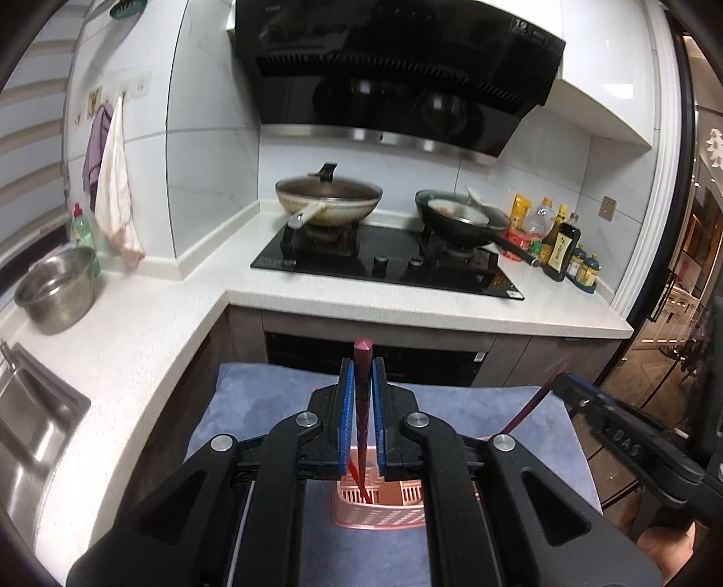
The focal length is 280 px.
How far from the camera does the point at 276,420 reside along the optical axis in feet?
1.28

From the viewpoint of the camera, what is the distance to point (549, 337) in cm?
65.9

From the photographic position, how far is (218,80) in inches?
19.96

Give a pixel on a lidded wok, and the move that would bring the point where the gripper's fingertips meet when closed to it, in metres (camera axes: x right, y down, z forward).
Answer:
(328, 199), offset (-0.086, -0.273, 0.544)

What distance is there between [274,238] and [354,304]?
39.2cm

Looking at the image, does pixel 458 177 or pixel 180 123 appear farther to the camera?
pixel 458 177

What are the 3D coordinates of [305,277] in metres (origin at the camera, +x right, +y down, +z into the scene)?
(-0.136, -0.038, 0.663)

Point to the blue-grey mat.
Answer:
[253,407]

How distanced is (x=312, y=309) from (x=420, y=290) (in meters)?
0.27

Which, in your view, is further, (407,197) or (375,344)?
(407,197)

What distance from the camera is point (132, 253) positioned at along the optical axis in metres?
0.51

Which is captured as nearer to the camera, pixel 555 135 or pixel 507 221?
pixel 507 221

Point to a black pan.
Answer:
(461,217)

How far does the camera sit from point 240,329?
65.4cm

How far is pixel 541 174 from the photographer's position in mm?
943

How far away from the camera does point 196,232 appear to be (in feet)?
2.07

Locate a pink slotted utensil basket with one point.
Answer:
[380, 515]

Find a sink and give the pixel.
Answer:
(27, 429)

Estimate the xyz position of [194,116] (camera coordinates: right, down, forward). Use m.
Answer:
(-0.401, -0.422, 0.472)

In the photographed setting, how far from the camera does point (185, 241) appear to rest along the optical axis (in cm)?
58.2

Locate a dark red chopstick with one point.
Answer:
[363, 407]

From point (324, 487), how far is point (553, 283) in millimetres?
977

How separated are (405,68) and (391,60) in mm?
61
